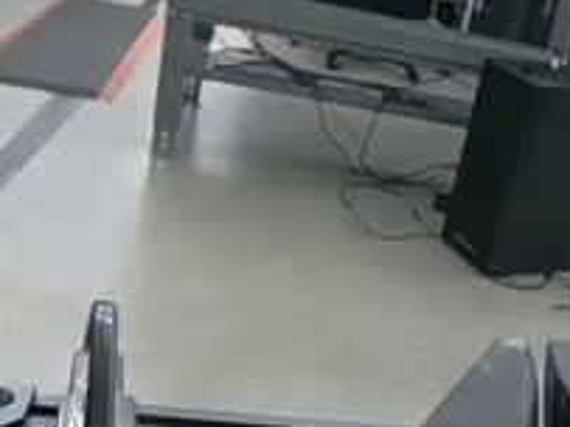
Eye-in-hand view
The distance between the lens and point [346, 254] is 2.29m.
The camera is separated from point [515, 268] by 2.41m.
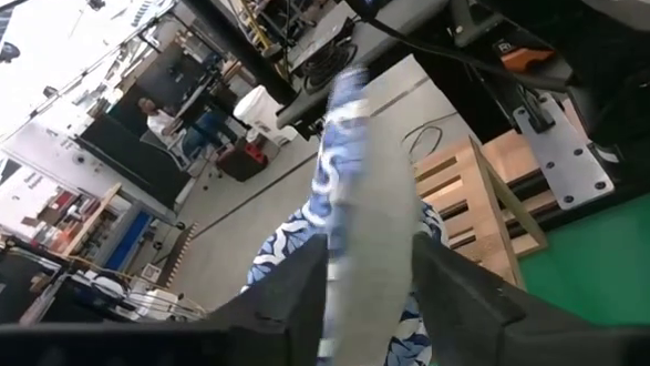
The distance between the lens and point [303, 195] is 2.77m.
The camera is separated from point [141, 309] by 3.07m.
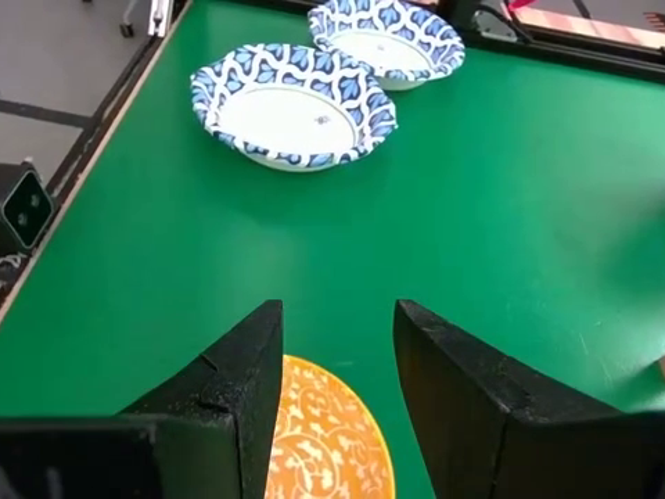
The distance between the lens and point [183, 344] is 0.30m.
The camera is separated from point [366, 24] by 0.60m.
